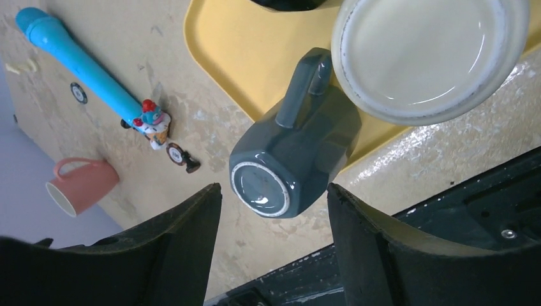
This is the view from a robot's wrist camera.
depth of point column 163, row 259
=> 7.6 cm
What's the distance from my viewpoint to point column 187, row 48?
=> 31.2 cm
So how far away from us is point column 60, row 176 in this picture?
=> 50.3 cm
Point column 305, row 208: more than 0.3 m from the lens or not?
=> no
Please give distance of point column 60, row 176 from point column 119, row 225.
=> 35.1 cm
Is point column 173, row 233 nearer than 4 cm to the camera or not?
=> no
